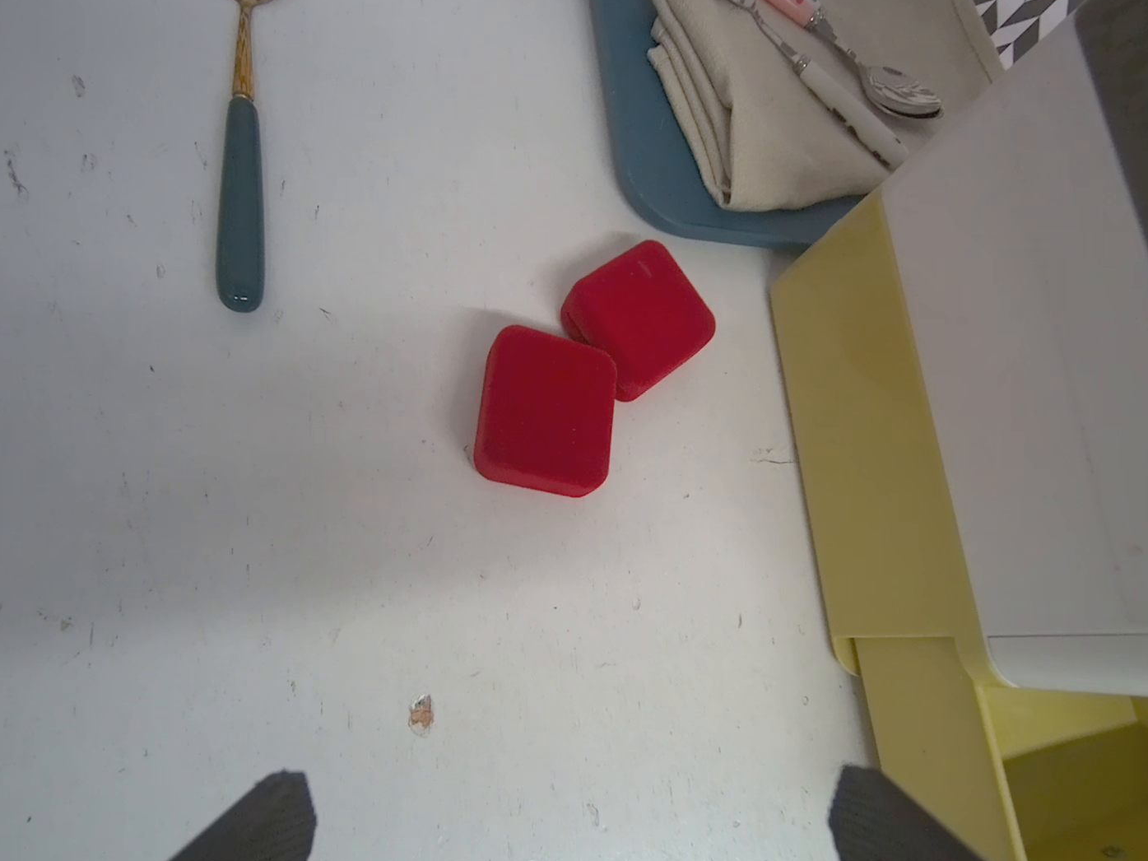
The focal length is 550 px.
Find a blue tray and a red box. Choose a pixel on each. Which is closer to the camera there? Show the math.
Blue tray: pixel (658, 177), depth: about 30.1 cm
Red box: pixel (637, 310), depth: about 26.2 cm
Depths: 26.2 < 30.1
Answer: red box
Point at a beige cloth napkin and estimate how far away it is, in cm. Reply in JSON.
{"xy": [773, 150], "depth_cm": 30.6}
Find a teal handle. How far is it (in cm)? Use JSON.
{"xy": [242, 242], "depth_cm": 21.9}
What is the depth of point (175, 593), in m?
0.195
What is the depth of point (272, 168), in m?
0.244
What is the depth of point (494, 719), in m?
0.218
